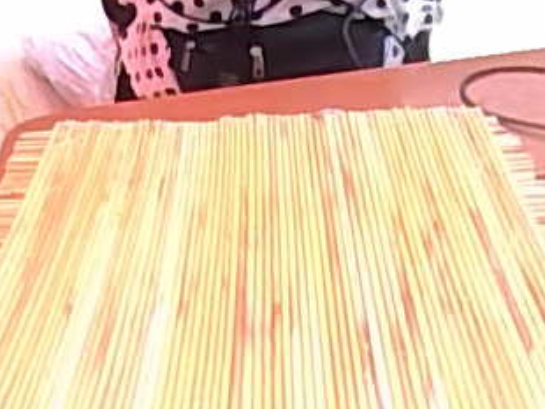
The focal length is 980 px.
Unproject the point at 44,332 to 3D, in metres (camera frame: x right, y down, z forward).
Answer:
(-0.159, 0.090, 0.675)

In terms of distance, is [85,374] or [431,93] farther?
[431,93]

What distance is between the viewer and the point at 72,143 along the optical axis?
95.7cm

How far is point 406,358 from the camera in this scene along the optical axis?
2.137ft

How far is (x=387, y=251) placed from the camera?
2.512ft

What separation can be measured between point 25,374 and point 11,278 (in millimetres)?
132

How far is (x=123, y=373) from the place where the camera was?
0.630m

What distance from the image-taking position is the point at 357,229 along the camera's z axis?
0.794m

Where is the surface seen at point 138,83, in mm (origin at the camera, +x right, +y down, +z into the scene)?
(-189, -171, 1365)

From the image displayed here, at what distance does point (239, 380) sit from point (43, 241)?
252mm

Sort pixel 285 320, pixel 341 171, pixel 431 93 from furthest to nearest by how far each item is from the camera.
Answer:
pixel 431 93
pixel 341 171
pixel 285 320

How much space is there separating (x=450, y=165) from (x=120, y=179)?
0.963 feet

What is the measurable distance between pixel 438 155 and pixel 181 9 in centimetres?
48.8

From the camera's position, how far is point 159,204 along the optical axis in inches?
33.02

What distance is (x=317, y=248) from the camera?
76.6cm

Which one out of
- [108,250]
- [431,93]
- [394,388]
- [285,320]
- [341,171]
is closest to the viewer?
[394,388]

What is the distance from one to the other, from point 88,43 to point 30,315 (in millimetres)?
1280

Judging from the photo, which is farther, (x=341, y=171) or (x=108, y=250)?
(x=341, y=171)

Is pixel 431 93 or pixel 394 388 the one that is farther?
pixel 431 93

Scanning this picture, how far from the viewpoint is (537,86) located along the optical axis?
1085 millimetres

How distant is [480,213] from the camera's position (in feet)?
2.680

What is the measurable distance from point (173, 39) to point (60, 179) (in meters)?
0.450

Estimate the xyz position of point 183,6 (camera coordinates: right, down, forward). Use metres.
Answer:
(-0.114, -0.256, 1.255)
